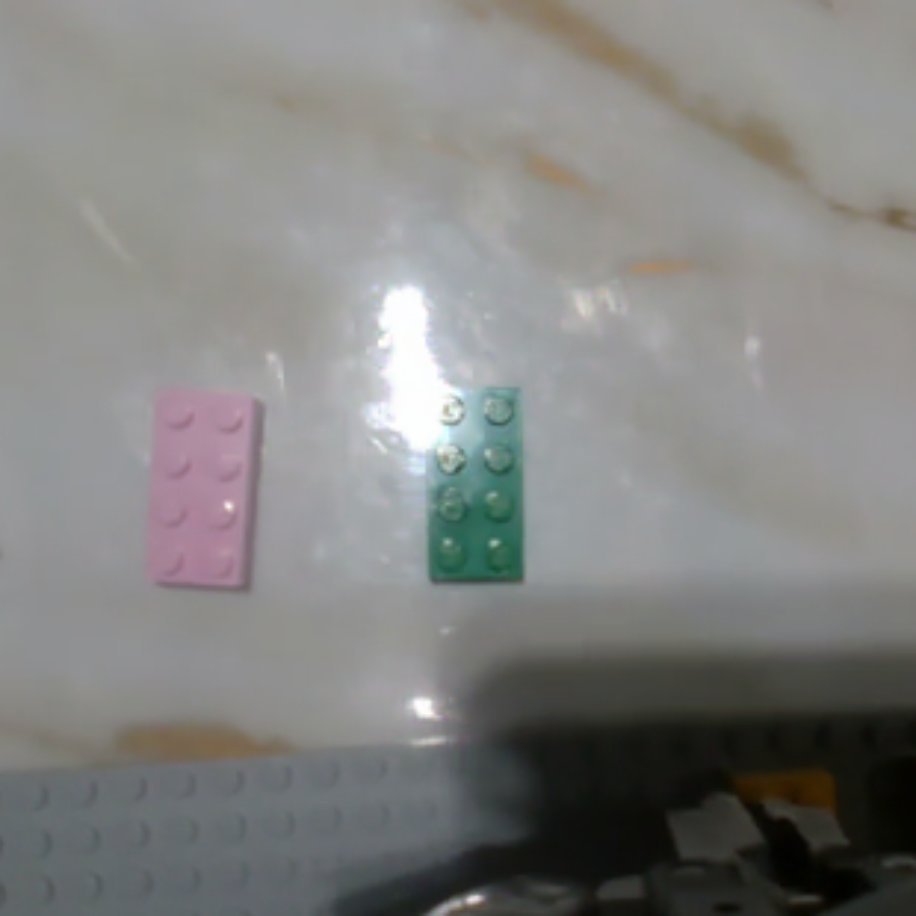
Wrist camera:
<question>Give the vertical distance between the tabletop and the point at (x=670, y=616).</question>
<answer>It's 0.000 meters up.</answer>
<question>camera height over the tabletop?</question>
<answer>The camera is at 0.229 meters.</answer>
